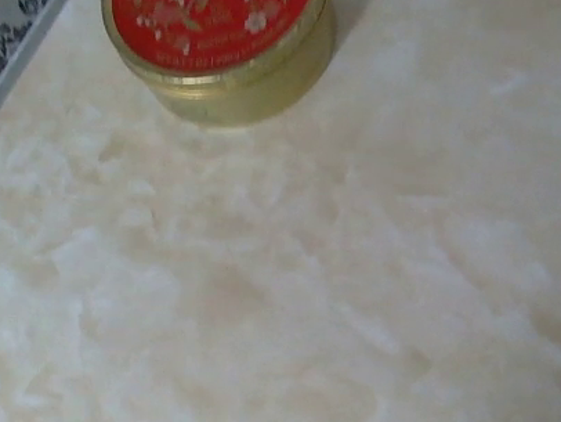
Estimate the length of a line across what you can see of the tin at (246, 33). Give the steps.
Physical size ≈ 9.7 cm
Endpoints: (108, 33), (335, 33)
Apparent size = 335 − 108 = 227 px
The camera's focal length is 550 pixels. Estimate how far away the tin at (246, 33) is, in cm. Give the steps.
Depth = focal length × physical size ÷ apparent size = 550 × 9.7 ÷ 227 = 23.5 cm
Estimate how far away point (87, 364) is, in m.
0.235
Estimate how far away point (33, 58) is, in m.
0.281
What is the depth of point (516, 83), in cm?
23.0
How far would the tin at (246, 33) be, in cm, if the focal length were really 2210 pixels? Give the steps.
Depth = focal length × physical size ÷ apparent size = 2210 × 9.7 ÷ 227 = 94.4 cm
